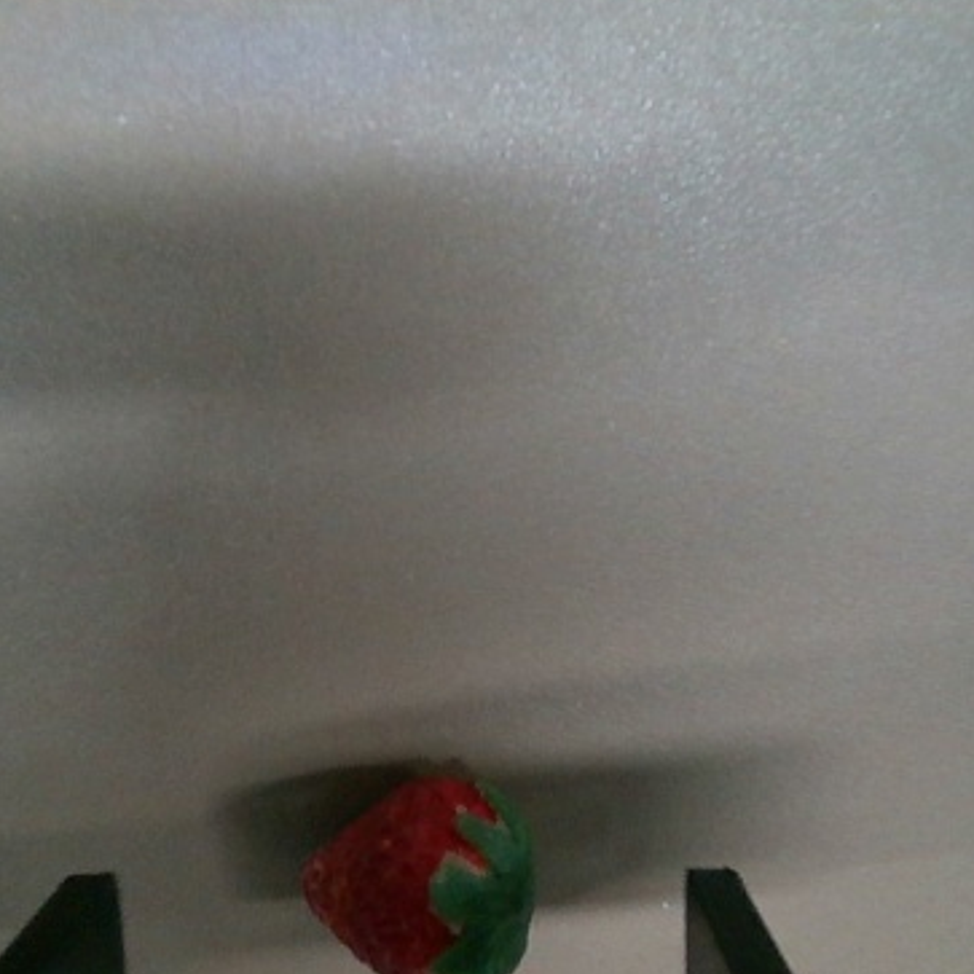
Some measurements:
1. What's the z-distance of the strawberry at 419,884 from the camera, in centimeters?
About 14.7 centimeters.
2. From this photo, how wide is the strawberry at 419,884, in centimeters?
About 3.1 centimeters.
